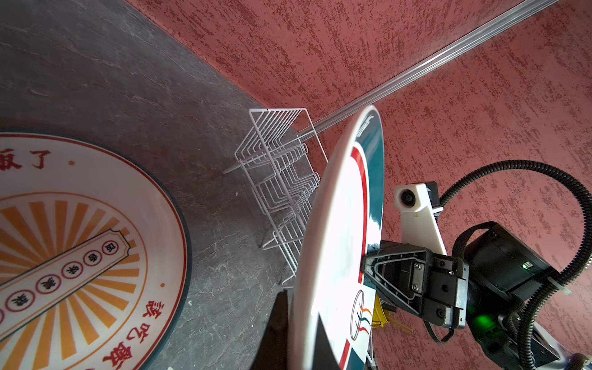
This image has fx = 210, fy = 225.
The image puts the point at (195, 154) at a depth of 337 mm.
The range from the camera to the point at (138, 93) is 287 mm.
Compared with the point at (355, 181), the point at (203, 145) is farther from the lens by 183 mm.
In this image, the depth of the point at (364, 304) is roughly 204 mm.
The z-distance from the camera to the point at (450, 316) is 204 mm.
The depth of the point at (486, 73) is 658 mm.
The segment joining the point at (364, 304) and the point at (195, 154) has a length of 307 mm.
